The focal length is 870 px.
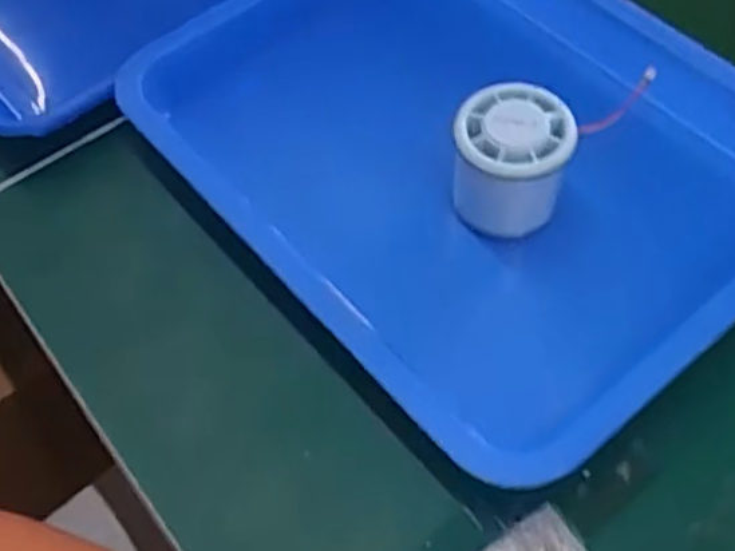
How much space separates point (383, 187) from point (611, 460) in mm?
395

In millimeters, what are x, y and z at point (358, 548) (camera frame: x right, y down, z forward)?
(-4, 118, 376)

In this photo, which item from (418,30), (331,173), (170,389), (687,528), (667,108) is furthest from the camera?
(331,173)

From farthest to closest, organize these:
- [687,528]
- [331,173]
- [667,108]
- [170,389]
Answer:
[331,173] > [667,108] > [170,389] > [687,528]

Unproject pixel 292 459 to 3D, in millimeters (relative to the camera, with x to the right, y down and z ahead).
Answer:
(-35, 85, 401)

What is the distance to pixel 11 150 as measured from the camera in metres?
0.505

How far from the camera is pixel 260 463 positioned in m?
0.401

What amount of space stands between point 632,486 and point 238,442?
17.8 centimetres

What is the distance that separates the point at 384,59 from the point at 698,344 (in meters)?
0.341

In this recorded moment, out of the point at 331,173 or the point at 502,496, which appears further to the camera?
the point at 331,173

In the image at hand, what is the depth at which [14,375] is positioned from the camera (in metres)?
0.777

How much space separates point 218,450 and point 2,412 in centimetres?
43.5

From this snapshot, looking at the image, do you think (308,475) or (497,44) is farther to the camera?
(497,44)

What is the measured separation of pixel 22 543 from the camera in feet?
1.129

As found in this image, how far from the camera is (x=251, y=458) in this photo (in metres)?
0.403

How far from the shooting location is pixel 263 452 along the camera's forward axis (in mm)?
403

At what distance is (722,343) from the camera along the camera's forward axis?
381 mm

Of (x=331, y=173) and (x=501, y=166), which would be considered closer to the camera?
(x=501, y=166)

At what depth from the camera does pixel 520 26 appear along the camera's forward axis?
600 millimetres

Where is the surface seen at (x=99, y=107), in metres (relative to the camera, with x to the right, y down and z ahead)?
(-0.154, -0.097, 0.501)

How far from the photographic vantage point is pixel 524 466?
358mm

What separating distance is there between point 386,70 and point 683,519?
39.0cm

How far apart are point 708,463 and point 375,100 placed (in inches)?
15.25
